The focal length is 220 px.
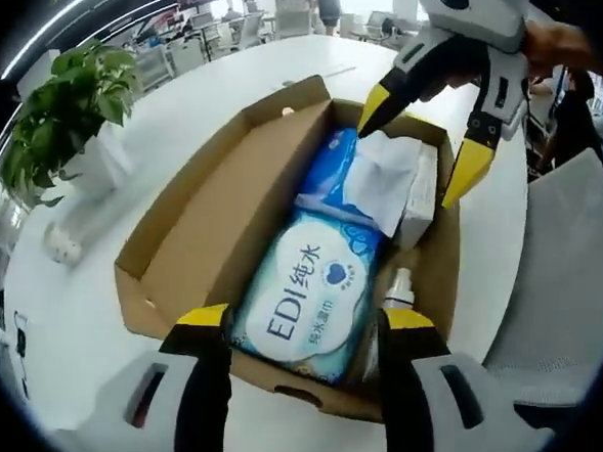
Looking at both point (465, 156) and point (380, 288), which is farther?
point (380, 288)

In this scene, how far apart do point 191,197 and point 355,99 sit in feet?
1.236

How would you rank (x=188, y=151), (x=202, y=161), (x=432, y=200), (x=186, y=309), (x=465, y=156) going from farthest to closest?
(x=188, y=151) → (x=202, y=161) → (x=432, y=200) → (x=186, y=309) → (x=465, y=156)

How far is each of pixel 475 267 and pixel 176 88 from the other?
93.1 centimetres

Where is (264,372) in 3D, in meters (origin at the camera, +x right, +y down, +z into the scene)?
(-0.022, 0.091, 0.111)

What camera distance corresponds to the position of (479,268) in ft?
0.658

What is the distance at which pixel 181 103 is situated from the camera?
47.2 cm

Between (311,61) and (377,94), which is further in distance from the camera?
(311,61)

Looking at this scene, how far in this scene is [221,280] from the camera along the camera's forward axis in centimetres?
13.5

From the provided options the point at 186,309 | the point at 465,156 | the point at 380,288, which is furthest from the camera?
the point at 380,288

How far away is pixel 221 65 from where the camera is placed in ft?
2.086

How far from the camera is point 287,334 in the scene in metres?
0.137

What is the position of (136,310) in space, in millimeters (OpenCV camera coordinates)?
(-117, 62, 113)

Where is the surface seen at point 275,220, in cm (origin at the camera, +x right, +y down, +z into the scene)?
(-2.2, -0.5, 18.5)

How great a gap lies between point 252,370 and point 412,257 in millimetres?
190

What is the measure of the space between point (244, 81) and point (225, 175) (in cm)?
43.6

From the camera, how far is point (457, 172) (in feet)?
0.333

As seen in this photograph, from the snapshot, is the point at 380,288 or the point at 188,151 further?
the point at 188,151

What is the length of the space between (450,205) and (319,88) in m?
0.216

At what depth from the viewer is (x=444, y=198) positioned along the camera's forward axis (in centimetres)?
11.2

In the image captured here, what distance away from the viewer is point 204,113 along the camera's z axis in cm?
41.7

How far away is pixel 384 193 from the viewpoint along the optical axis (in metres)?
0.191

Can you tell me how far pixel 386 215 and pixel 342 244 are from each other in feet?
0.185
